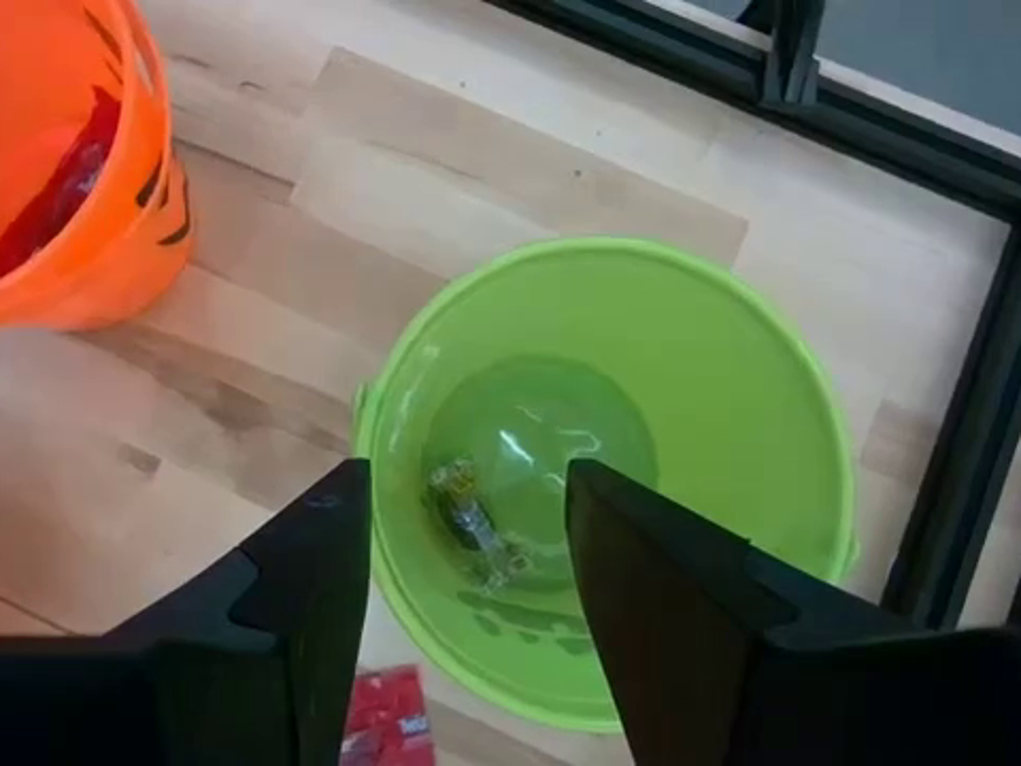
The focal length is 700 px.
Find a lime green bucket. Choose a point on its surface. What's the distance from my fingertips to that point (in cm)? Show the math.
Where the fingertips would meet: at (488, 500), depth ≈ 10.9 cm
Lime green bucket: at (600, 352), depth ≈ 27.9 cm
Forward = object depth - fingertip depth = 27.9 - 10.9 = 17.0 cm
Right of the fingertips ≈ 6.2 cm
Down from the fingertips ≈ -3.1 cm
Distance = √(forward² + right² + down²) = √(17.0² + 6.2² + (-3.1)²) = 18.4 cm
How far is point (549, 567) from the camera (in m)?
0.303
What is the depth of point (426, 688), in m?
0.304
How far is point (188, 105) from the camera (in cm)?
34.1
